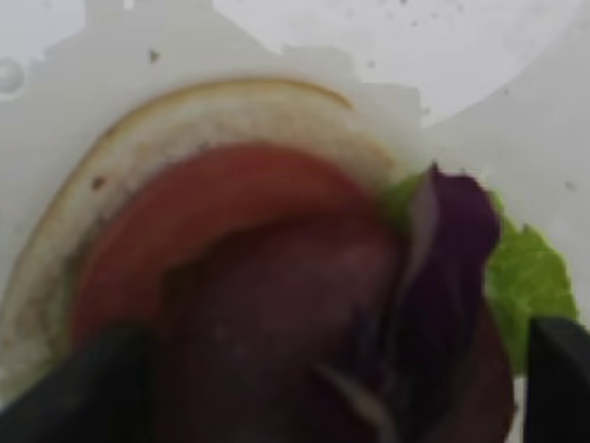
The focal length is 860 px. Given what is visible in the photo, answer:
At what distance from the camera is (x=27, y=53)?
5.72 inches

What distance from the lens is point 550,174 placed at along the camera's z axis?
16.8 cm

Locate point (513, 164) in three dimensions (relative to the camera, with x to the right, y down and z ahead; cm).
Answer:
(4.3, -1.1, 16.6)

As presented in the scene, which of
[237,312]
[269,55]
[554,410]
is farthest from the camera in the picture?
[269,55]

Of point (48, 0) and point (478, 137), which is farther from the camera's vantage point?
point (478, 137)

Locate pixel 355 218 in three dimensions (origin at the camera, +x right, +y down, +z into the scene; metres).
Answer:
(0.010, 0.000, 0.135)

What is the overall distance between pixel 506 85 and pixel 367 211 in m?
0.04

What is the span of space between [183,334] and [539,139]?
8.1cm

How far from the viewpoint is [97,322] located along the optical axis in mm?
136

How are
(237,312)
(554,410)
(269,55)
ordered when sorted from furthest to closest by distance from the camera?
(269,55)
(237,312)
(554,410)

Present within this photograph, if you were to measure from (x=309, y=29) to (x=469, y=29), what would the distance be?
0.03 m

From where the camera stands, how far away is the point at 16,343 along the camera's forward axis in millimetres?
150

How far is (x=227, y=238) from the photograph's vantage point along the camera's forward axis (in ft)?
0.44

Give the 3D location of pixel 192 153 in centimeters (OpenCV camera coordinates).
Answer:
(-1.7, -1.1, 14.1)

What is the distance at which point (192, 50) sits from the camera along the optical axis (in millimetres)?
149

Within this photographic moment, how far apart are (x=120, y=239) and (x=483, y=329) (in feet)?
0.19

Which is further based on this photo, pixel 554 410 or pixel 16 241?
pixel 16 241

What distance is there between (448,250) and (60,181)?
70 mm

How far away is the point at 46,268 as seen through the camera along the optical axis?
0.473 feet

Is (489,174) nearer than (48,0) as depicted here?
No

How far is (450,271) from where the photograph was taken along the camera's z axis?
0.13m

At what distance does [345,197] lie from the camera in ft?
0.46
